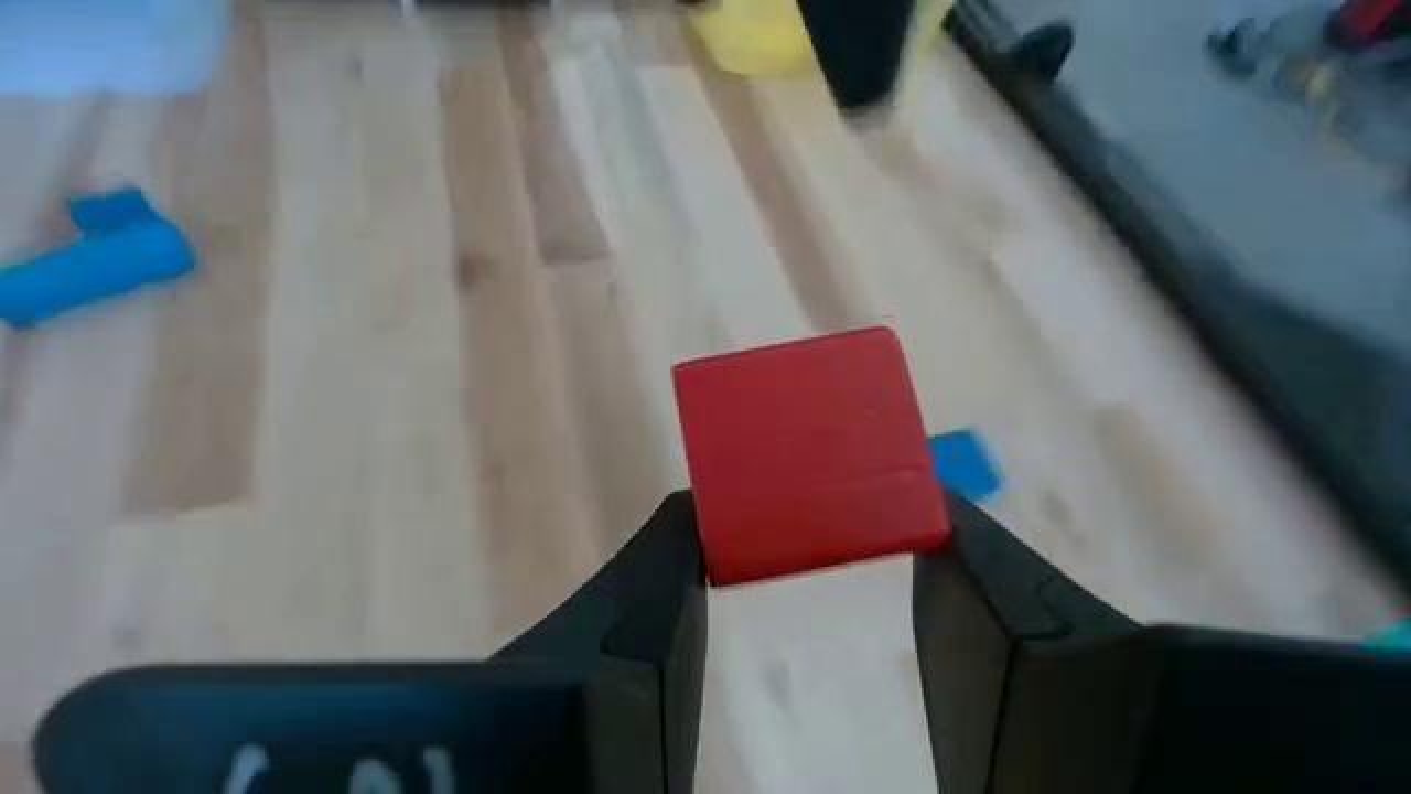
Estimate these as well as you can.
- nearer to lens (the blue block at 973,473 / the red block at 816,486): the red block
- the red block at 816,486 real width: 1.2 in
